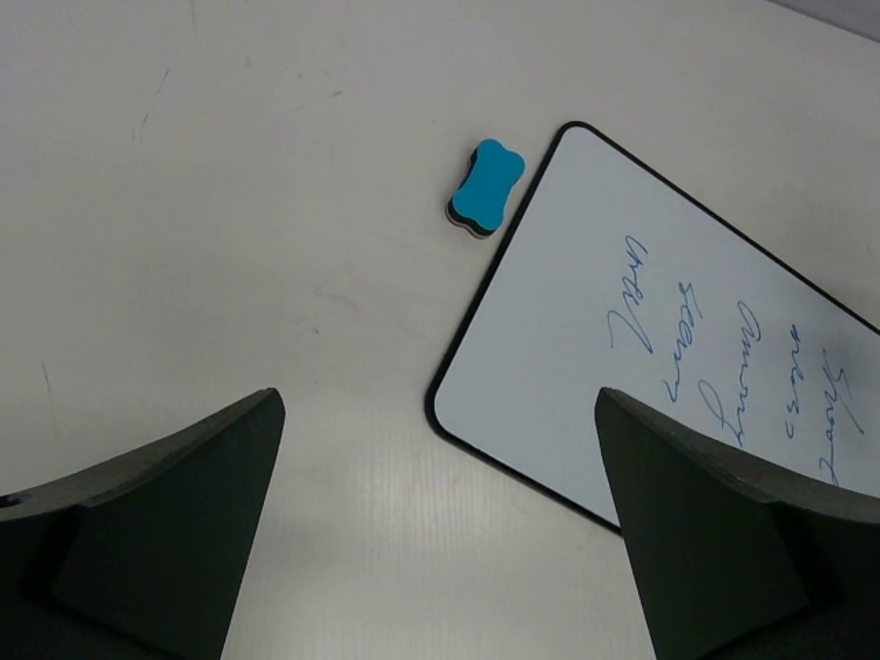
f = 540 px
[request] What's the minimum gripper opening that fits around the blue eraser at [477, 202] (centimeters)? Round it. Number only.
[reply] 4
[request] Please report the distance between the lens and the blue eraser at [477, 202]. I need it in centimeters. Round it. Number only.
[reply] 40
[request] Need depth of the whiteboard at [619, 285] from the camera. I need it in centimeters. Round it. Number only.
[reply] 43
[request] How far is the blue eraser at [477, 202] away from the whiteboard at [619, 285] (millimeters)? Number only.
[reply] 133
